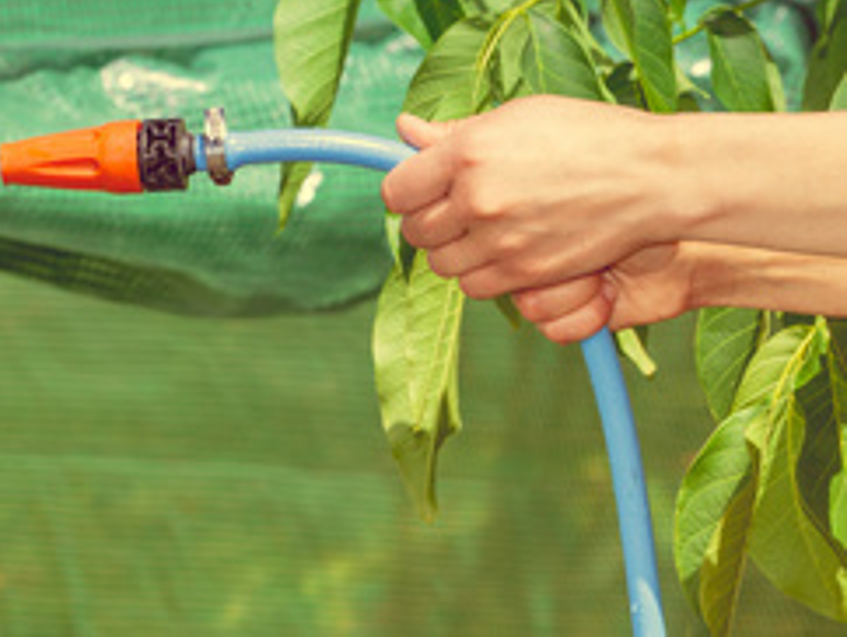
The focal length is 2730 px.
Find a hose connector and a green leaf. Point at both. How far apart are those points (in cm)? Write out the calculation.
Hose connector: at (103, 159), depth: about 142.0 cm
Green leaf: at (320, 29), depth: about 149.0 cm
Offset across the image: about 13.8 cm
Depth offset = 149.0 - 142.0 = 7.0 cm
Distance = sqrt(offset across the image^2 + depth offset^2) = sqrt(13.8^2 + 7.0^2) = 15.5 cm
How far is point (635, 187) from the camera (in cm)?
132.5
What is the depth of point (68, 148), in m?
1.428
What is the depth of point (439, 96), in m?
1.427
